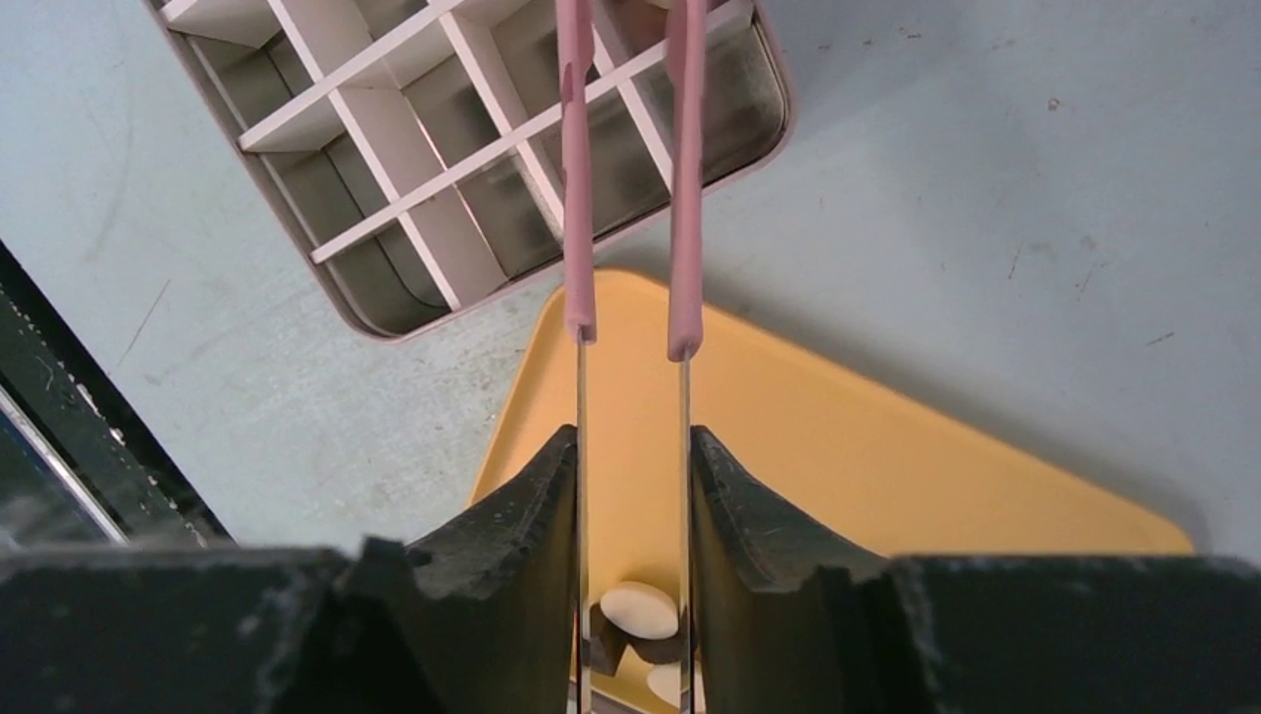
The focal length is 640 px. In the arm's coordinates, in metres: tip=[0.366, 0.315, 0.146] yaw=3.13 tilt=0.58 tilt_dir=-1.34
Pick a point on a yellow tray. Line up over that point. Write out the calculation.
Yellow tray: pixel (912, 484)
Where the gripper would land: (685, 298)
Offset right in the picture ~ 0.104 m
Offset up in the picture ~ -0.084 m
Picture right, in the arm's axes = (cos(yaw), sin(yaw)) = (cos(3.13), sin(3.13)) = (-1.000, 0.012)
Picture up, in the arm's axes = (-sin(yaw), cos(yaw)) = (-0.012, -1.000)
Move = offset right * picture right + offset up * picture up = 0.104 * (-1.000, 0.012) + (-0.084) * (-0.012, -1.000) = (-0.103, 0.085) m
New position = tip + move = (0.366, 0.315) + (-0.103, 0.085) = (0.263, 0.400) m
Distance to move = sqrt((-0.103)**2 + 0.085**2) = 0.134 m
Lined up to begin with (within 0.02 m)? 0.134 >= 0.02, so no
